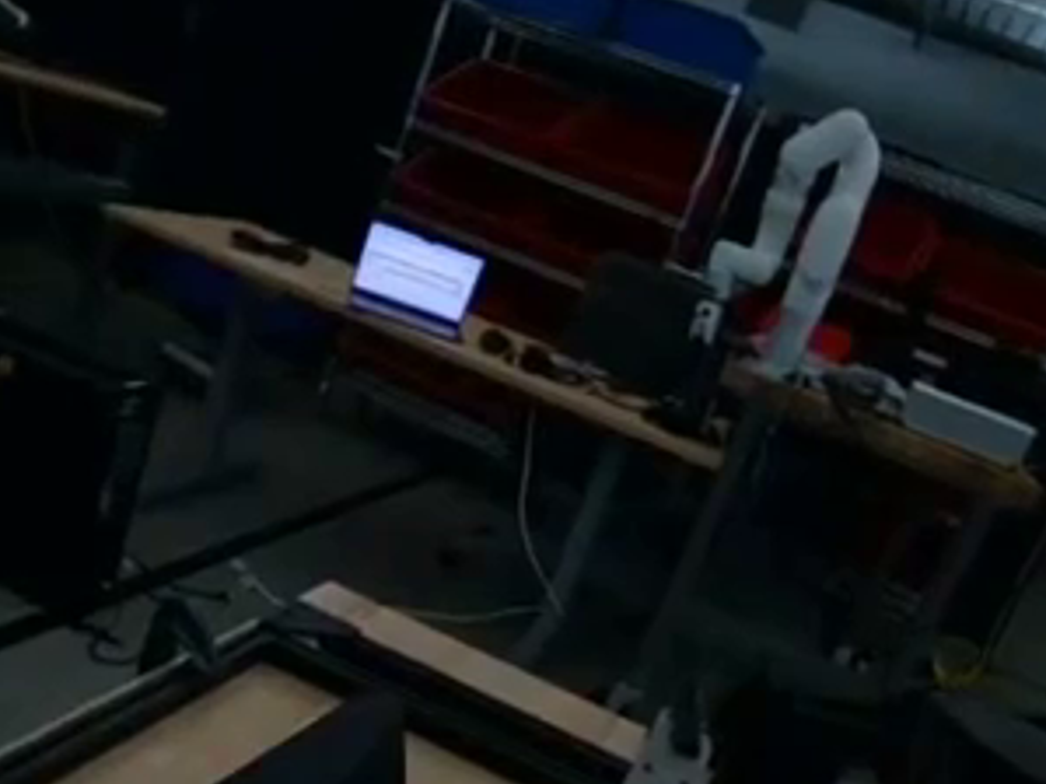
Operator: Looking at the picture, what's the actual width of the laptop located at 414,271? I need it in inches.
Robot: 11.7 inches.
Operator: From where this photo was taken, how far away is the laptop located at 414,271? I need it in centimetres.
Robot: 293.2 centimetres.
